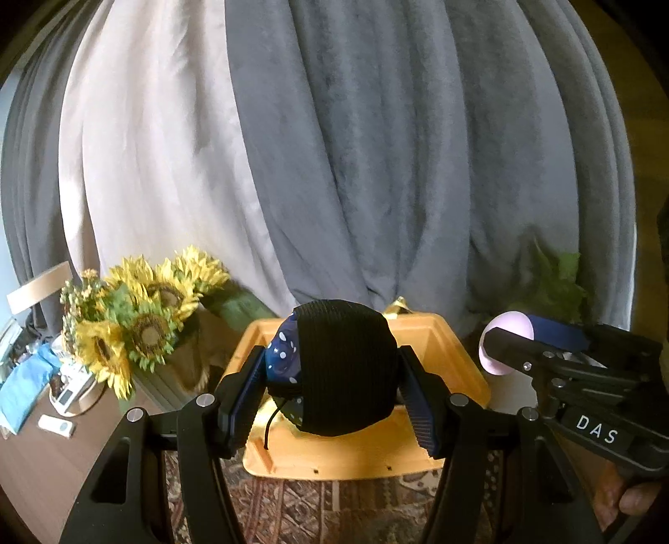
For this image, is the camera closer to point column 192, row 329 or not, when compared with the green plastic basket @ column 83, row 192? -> I can't spot any green plastic basket.
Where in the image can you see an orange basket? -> column 356, row 458
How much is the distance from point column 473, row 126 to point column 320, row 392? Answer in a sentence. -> As the crow flies, point column 473, row 126 to point column 320, row 392 is 17.9 inches.
